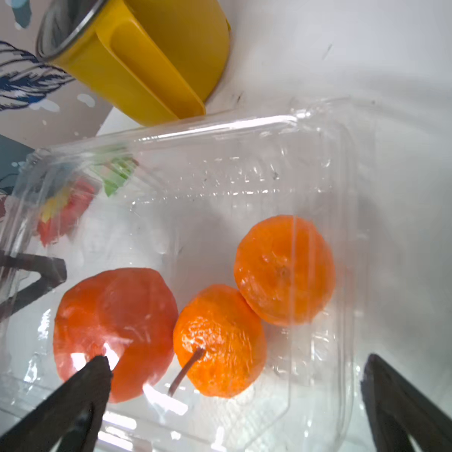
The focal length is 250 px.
Along the tool axis, the yellow pot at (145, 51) sits beyond the tool tip by 155 millimetres.
To reach the yellow pot, the hand has to go left.
The up/down move of the end effector in its own frame that lines it up with the yellow pot is 110 millimetres up.
